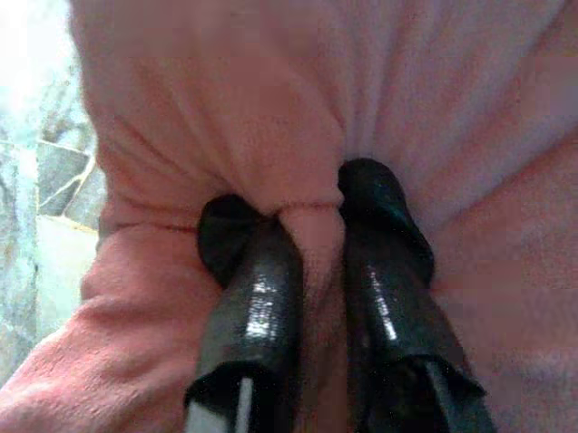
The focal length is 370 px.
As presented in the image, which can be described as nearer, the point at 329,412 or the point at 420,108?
the point at 329,412

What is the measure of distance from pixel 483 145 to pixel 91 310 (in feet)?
0.346

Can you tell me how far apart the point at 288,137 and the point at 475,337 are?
5.7 cm

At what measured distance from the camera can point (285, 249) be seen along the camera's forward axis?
7.0cm

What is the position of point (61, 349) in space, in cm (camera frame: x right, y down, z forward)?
(-5.5, 3.2, 8.9)

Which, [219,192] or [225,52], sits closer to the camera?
[225,52]

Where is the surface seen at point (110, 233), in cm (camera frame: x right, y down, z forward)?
(-5.6, 0.5, 11.5)

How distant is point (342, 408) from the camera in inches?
2.65

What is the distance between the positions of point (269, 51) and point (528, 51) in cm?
6.0

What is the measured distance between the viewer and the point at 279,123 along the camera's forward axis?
3.01 inches

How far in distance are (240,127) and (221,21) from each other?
22 mm

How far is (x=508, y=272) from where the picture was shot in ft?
0.261

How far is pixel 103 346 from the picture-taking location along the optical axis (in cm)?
8.5

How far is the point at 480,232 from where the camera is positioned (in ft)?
0.280

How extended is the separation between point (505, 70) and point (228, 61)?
6.4 centimetres

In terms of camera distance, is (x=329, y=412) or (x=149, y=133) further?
(x=149, y=133)

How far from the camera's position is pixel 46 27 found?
2.242 feet

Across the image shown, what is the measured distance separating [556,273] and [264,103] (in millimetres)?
69

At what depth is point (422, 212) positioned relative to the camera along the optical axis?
0.301 ft

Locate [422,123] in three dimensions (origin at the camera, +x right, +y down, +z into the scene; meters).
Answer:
(0.033, -0.023, 0.090)

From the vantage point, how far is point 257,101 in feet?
0.253
